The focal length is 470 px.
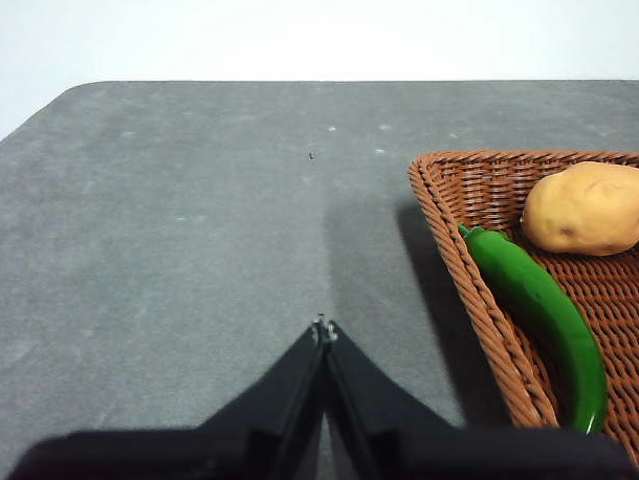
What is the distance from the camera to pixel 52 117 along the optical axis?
0.584m

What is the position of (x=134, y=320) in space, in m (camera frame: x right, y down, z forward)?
(-0.114, 0.050, 0.297)

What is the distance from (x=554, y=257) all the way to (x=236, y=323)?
224 mm

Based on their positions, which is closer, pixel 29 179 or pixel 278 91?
pixel 29 179

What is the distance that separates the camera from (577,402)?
8.70 inches

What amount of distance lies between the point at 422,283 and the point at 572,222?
10.3 cm

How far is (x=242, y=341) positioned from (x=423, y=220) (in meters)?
0.191

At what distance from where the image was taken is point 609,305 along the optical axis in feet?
0.968

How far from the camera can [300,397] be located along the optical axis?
9.0 centimetres

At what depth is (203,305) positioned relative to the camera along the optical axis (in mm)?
309

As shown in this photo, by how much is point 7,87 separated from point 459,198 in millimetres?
667

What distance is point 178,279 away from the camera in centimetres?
33.1

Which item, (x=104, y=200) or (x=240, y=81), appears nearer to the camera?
(x=104, y=200)

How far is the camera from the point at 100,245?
1.185ft

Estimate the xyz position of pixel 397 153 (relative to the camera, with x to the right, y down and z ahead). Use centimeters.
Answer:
(8.3, -9.3, 50.8)

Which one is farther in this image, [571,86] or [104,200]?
[571,86]

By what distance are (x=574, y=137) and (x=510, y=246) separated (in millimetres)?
331

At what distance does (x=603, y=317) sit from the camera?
286 mm

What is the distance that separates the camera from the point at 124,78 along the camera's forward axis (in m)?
0.694

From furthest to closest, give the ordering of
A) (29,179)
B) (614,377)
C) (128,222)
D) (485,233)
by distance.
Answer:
(29,179) > (128,222) > (485,233) > (614,377)

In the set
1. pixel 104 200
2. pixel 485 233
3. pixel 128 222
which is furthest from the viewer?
pixel 104 200

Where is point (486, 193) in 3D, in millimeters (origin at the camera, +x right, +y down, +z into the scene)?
(130, -36, 370)

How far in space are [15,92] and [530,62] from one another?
760 millimetres
